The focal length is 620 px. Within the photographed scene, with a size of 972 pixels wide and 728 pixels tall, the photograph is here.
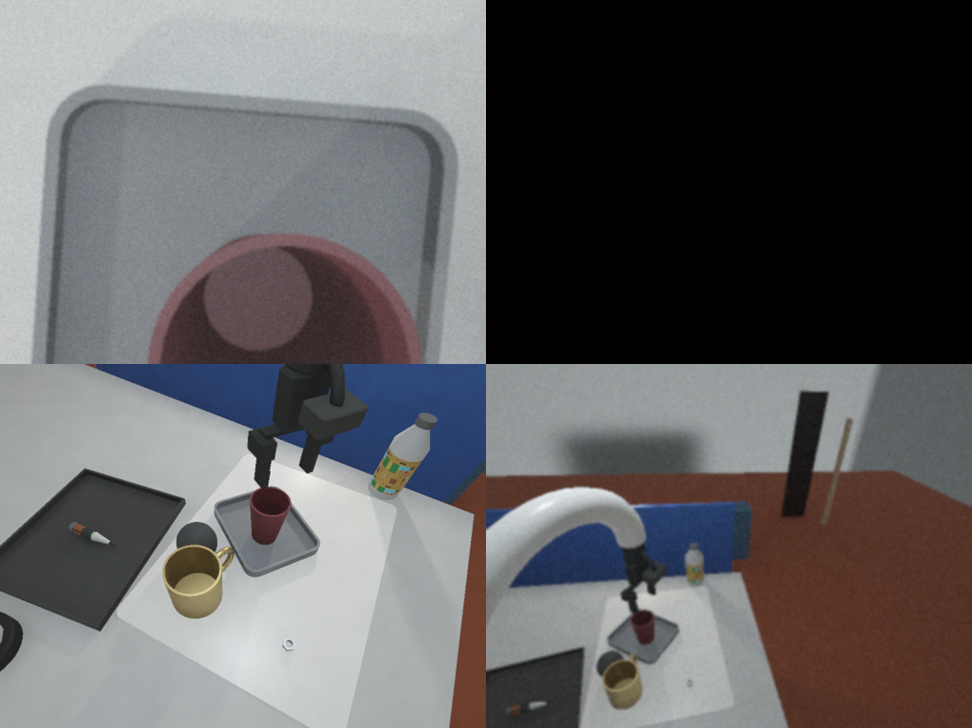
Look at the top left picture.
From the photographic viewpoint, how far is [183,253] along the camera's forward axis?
23.3cm

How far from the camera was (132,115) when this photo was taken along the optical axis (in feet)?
0.76

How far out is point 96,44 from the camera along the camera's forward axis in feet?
0.76

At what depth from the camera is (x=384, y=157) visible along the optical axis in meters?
0.24

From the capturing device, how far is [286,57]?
0.775ft

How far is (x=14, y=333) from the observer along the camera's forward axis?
233 mm

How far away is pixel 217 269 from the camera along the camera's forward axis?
0.23 metres
